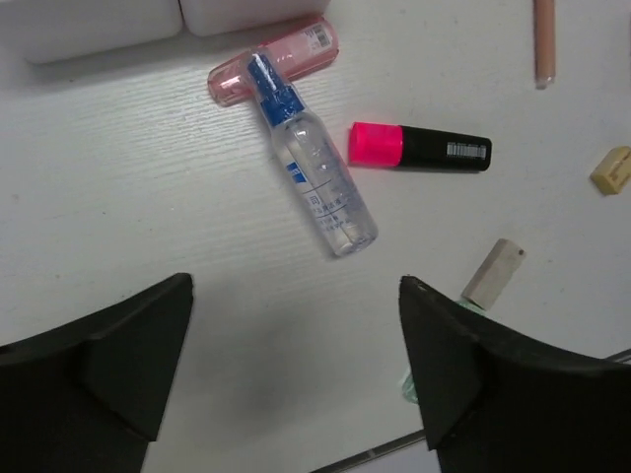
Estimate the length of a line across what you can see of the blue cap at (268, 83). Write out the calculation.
Actual size ~ 4.0 cm
Endpoints: (252, 55), (288, 117)
Size in pixels = sqrt((288 - 252)**2 + (117 - 55)**2) = 72 px
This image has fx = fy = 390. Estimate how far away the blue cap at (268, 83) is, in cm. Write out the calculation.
Depth = focal length * actual size / size in pixels = 390 * 4.0 / 72 = 21.7 cm
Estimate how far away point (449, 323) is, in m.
0.10
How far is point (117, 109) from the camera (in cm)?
22.8
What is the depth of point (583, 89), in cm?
30.1
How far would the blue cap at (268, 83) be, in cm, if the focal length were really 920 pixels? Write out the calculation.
Depth = focal length * actual size / size in pixels = 920 * 4.0 / 72 = 51.1 cm
